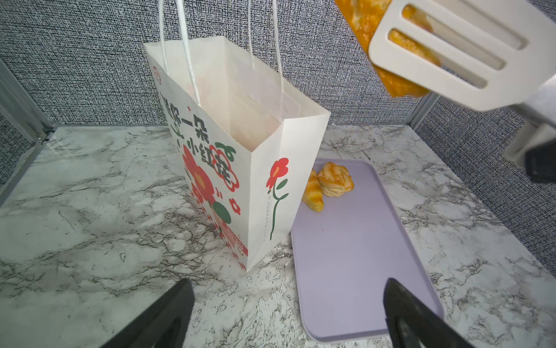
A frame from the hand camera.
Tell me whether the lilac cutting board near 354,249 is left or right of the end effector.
Right, judging by the image.
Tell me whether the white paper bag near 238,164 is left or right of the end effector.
Left, judging by the image.
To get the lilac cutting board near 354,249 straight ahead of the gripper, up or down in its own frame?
It's down in the gripper's frame.
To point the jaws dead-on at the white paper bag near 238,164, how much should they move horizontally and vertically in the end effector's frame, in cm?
Go 4.0 cm left and 2.1 cm up.
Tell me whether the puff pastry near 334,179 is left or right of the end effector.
Right, judging by the image.
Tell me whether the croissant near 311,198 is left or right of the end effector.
Right, judging by the image.
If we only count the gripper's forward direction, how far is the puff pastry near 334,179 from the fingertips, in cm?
The puff pastry near 334,179 is 35.1 cm ahead.
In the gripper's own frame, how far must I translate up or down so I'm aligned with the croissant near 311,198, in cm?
The up/down move of the end effector in its own frame that lines it up with the croissant near 311,198 is 14.4 cm down.
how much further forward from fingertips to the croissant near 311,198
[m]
Close to 0.306 m.
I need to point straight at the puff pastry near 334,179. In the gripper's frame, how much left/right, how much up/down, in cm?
The gripper should go 12.1 cm right and 12.1 cm down.
